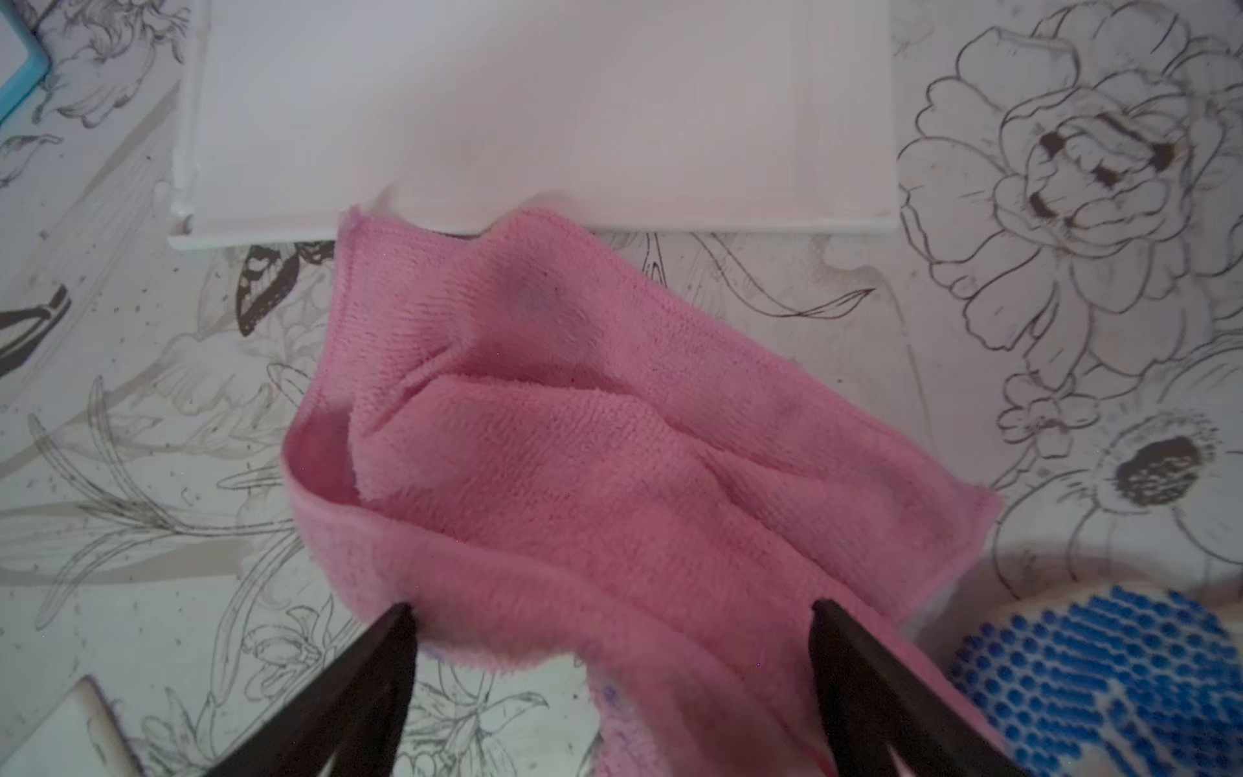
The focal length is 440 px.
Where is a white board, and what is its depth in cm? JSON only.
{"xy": [641, 114], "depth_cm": 14.8}
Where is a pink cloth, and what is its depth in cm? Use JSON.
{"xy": [567, 471], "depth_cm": 11.5}
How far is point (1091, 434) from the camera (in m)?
0.123
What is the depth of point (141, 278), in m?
0.165
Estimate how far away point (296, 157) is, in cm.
16.2
